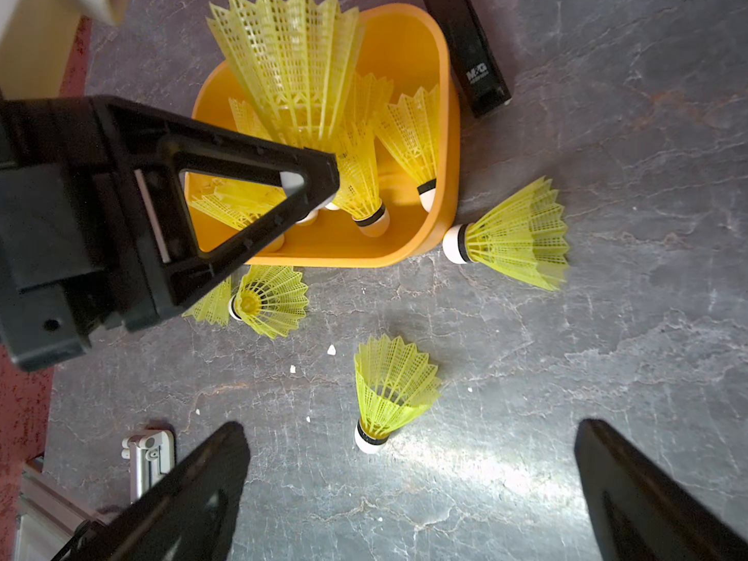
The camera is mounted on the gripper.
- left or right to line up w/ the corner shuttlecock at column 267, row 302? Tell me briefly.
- I'm going with left.
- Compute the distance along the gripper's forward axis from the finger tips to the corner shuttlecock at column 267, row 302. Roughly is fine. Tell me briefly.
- 22 cm along the approach axis.
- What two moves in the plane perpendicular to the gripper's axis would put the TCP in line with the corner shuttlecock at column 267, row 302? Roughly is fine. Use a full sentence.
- It's 14 cm to the left and 11 cm down in the gripper's frame.
